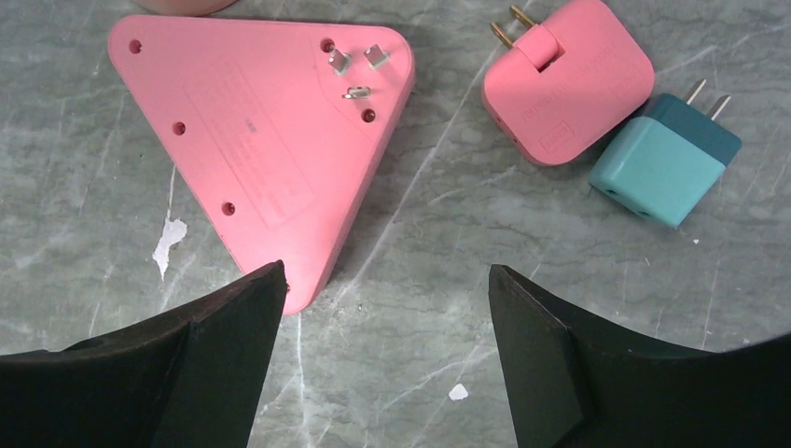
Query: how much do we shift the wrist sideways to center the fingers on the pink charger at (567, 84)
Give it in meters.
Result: right by 0.08 meters
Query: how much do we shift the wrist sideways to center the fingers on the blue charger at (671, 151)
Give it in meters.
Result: right by 0.12 meters
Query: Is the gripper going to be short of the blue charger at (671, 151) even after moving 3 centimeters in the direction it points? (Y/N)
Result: Y
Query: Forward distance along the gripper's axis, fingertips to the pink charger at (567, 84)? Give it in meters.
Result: around 0.08 meters
